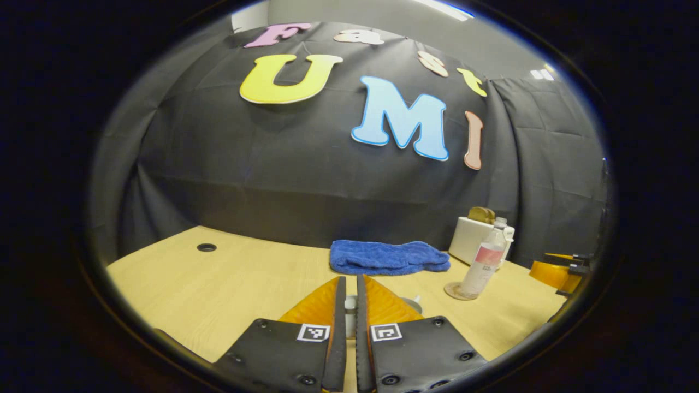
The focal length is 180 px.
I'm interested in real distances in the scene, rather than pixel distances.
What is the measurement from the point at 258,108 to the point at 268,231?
478 millimetres

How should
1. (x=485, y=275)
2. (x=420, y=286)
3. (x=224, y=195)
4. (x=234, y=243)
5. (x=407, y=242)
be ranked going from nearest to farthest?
(x=485, y=275) < (x=420, y=286) < (x=234, y=243) < (x=224, y=195) < (x=407, y=242)

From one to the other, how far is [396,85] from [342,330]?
794mm

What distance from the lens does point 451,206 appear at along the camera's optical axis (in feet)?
2.07

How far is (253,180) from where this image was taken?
49.2cm

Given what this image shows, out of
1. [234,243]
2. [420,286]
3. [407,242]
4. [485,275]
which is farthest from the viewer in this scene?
[407,242]

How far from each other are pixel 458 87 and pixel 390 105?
52.4cm

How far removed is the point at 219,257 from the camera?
0.33 m

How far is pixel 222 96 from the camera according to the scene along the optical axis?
1.337ft

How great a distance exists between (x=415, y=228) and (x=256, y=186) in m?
0.58

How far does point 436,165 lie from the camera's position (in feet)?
1.96

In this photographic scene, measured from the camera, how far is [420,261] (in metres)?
0.46

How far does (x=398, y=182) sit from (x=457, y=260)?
41.1 cm

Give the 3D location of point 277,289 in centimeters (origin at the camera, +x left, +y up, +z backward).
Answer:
(14.1, -19.7, -27.9)

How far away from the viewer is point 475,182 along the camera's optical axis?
0.64 m

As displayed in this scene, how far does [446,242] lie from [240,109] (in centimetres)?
100.4

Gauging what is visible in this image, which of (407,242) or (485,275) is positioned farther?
(407,242)

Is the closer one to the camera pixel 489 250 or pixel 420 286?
pixel 489 250

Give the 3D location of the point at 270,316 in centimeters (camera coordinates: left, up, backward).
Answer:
(12.4, -20.7, -19.4)

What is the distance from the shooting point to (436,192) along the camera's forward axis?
0.61m

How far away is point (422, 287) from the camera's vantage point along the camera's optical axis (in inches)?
13.83

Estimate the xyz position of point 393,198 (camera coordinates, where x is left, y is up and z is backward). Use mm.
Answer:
(-151, 9, -582)

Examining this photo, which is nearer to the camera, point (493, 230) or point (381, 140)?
point (493, 230)
